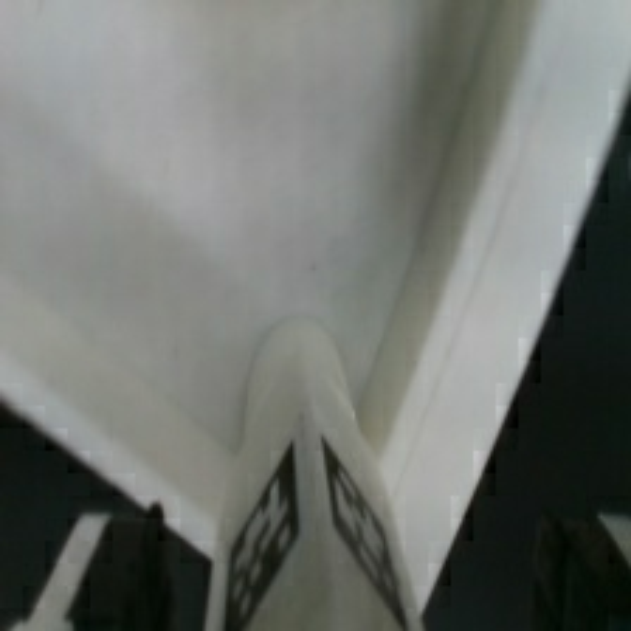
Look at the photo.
Give me the depth of the spot at pixel (595, 32).
4.4 inches
Need depth of the spot at pixel (161, 40) from the camera.
4.9 inches
Let me check the distance from the spot at pixel (178, 181) to the spot at pixel (595, 32).
4.5 inches
Quick one: depth of the spot at pixel (178, 181)?
5.2 inches
Which of these two is further from the camera: the spot at pixel (229, 421), the spot at pixel (398, 404)?
the spot at pixel (229, 421)
Depth estimate for the spot at pixel (421, 223), please.
5.6 inches
How far off is the spot at pixel (361, 145) from whoever took this picture?
5.3 inches
